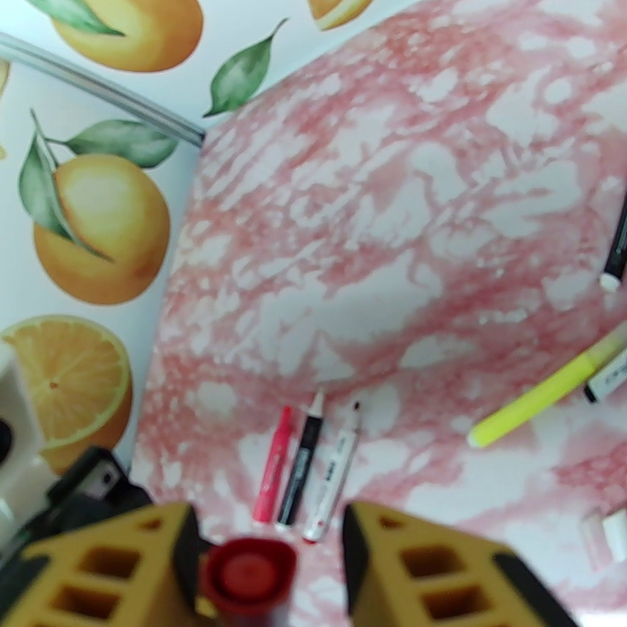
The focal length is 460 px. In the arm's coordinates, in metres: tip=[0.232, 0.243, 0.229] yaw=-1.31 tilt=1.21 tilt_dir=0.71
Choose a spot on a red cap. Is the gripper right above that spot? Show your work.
Red cap: pixel (247, 578)
Spot straight below the gripper: (552, 499)
Gap right in the picture ~ 0.008 m, ignoring height (the point only appears left of the landing spot because of the viewpoint)
Gap up in the picture ~ -0.010 m
Picture right, in the arm's axes = (cos(yaw), sin(yaw)) = (cos(-1.31), sin(-1.31)) = (0.258, -0.966)
Picture up, in the arm's axes = (-sin(yaw), cos(yaw)) = (0.966, 0.258)
Move = gap right * picture right + gap up * picture up = 0.008 * (0.258, -0.966) + (-0.010) * (0.966, 0.258) = (-0.008, -0.010) m
New position = tip + move = (0.232, 0.243) + (-0.008, -0.010) = (0.224, 0.233) m
Length of the move = sqrt((-0.008)**2 + (-0.010)**2) = 0.013 m
Lined up (within 0.02 m)? 0.013 < 0.02, so yes
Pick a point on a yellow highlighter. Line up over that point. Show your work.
Yellow highlighter: pixel (587, 364)
Spot straight below the gripper: (552, 499)
Gap right in the picture ~ 0.043 m
Gap up in the picture ~ 0.075 m
Picture right, in the arm's axes = (cos(yaw), sin(yaw)) = (cos(-1.31), sin(-1.31)) = (0.258, -0.966)
Picture up, in the arm's axes = (-sin(yaw), cos(yaw)) = (0.966, 0.258)
Move = gap right * picture right + gap up * picture up = 0.043 * (0.258, -0.966) + 0.075 * (0.966, 0.258) = (0.084, -0.022) m
New position = tip + move = (0.232, 0.243) + (0.084, -0.022) = (0.316, 0.221) m
Length of the move = sqrt(0.084**2 + (-0.022)**2) = 0.087 m
Lined up already (within 0.02 m)? 0.087 >= 0.02, so no
